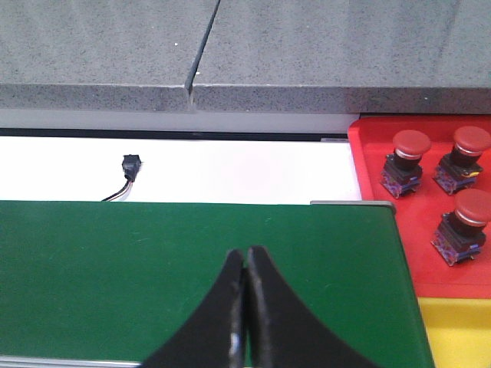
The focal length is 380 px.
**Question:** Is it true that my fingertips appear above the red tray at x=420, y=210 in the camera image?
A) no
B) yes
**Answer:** A) no

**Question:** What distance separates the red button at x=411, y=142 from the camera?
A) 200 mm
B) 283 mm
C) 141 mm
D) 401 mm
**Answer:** D) 401 mm

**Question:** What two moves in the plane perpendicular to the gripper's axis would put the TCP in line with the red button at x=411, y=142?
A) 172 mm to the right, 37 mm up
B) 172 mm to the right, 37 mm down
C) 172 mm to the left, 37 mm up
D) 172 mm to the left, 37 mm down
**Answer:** B) 172 mm to the right, 37 mm down

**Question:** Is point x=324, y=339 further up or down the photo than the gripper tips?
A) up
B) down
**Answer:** B) down

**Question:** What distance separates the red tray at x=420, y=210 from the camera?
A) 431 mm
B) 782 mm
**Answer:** A) 431 mm

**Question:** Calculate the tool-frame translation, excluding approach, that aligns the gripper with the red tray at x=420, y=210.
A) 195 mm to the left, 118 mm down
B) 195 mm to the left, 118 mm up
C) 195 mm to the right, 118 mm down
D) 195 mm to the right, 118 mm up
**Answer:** C) 195 mm to the right, 118 mm down

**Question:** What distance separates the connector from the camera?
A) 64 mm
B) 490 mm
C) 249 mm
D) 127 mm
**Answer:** B) 490 mm

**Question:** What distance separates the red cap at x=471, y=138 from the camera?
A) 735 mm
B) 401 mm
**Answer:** B) 401 mm

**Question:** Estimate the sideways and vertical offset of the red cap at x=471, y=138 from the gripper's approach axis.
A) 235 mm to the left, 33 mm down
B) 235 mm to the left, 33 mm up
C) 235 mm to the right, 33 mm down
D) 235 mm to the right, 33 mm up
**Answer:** C) 235 mm to the right, 33 mm down

